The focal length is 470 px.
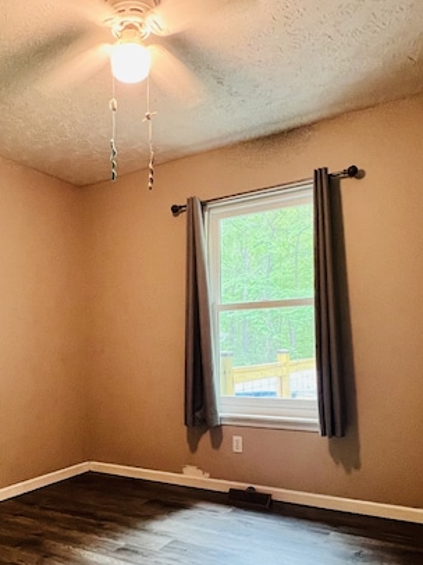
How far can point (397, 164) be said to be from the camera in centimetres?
312

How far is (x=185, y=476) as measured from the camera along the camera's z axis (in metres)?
3.44

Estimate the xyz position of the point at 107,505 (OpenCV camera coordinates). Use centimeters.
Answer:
(-72, 156, 295)

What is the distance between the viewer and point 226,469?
3316 millimetres

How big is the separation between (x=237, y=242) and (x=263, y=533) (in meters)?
2.07

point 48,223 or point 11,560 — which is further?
point 48,223

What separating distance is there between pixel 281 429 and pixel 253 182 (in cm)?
174

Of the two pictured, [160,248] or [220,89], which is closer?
[220,89]

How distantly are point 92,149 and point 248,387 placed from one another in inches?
81.2

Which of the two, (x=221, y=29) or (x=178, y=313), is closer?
(x=221, y=29)

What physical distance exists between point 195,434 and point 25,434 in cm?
132

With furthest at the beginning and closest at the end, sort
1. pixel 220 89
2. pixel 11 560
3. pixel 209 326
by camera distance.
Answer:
1. pixel 209 326
2. pixel 220 89
3. pixel 11 560

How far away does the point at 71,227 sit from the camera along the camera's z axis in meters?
4.07

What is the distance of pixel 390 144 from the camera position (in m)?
3.15

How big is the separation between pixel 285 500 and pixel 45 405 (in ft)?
6.53

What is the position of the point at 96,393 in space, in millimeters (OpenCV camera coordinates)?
(-1030, 999, 3930)

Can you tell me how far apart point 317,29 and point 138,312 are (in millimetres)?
2252

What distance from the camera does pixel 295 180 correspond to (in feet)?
11.2

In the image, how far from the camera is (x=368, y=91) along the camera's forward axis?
119 inches

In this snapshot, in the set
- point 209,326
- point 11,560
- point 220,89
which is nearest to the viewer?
point 11,560

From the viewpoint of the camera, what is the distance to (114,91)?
278 cm

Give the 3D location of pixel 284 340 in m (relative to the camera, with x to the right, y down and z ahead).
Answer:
(0.49, 0.45, 3.37)

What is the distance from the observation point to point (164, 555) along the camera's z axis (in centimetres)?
219
